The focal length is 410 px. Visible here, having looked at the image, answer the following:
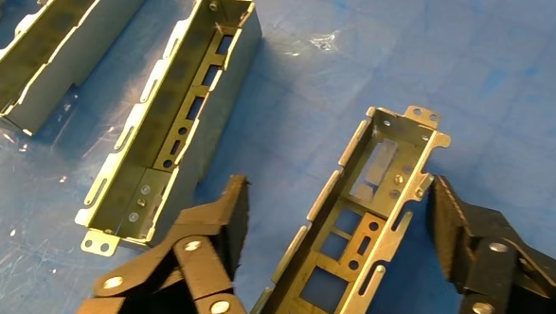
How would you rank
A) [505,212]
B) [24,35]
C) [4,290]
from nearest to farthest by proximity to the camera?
[505,212], [4,290], [24,35]

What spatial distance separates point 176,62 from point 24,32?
9.4cm

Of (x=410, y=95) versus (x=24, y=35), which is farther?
(x=24, y=35)

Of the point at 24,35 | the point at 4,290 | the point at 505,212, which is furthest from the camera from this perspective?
the point at 24,35

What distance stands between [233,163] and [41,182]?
104 millimetres

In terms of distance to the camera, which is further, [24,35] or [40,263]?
[24,35]

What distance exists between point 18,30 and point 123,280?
215 millimetres

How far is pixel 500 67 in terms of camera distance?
0.684 feet

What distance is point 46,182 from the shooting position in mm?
228

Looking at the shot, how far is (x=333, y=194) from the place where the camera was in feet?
0.59

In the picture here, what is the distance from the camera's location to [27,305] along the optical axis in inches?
7.73

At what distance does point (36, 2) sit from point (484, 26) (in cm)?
28.9

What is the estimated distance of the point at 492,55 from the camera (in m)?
0.21

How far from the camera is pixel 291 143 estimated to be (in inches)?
8.35

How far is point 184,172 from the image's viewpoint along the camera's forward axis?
19.4 centimetres

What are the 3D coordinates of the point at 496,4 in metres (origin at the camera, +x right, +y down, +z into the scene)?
(0.125, -0.087, 0.228)

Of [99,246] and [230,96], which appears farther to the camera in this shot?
[230,96]

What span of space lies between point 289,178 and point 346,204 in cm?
3.3

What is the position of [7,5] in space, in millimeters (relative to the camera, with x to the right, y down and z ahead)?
(-184, -103, 303)

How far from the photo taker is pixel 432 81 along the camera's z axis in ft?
0.70

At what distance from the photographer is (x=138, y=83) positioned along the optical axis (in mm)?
249

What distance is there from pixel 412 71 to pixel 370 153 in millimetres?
58

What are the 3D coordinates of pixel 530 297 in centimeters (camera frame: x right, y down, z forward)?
(6.5, 3.6, 9.9)
